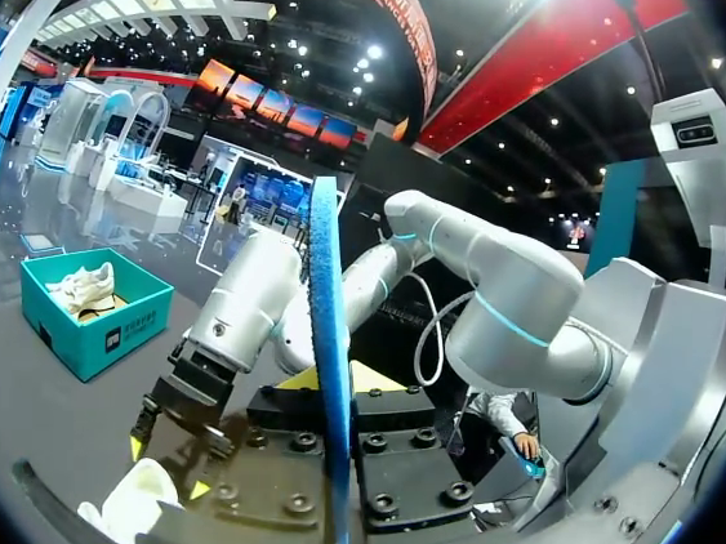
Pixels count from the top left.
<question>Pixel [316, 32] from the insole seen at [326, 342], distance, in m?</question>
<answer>5.668 m</answer>
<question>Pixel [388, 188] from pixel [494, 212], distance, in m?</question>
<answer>1.100 m</answer>
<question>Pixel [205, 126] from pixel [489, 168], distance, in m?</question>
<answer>6.914 m</answer>
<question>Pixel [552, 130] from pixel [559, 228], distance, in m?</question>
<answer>3.292 m</answer>
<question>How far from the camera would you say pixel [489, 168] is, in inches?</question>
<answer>235.5 in</answer>
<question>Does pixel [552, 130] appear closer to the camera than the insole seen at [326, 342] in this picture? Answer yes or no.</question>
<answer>no</answer>
